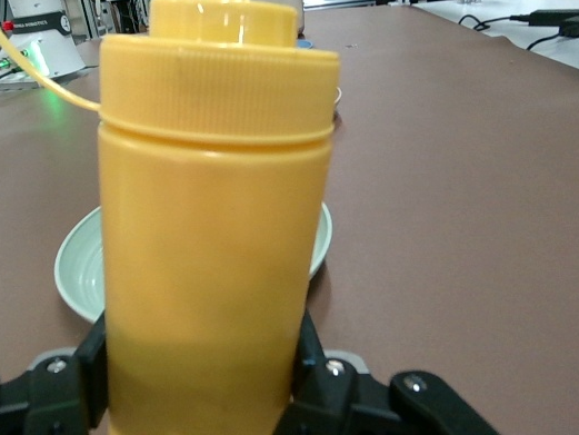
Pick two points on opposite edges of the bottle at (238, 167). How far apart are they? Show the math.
True size ≈ 5.5 cm
Edge pixels: (99, 167), (328, 167)
Apparent size = 328 - 99 = 229 px
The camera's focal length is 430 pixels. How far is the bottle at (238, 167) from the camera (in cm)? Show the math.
Depth = focal length * true size / apparent size = 430 * 5.5 / 229 = 10.3 cm
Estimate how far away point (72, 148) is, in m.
0.58
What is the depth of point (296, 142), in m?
0.09
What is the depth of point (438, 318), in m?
0.25
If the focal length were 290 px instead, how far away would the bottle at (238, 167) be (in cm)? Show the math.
Depth = focal length * true size / apparent size = 290 * 5.5 / 229 = 7.0 cm
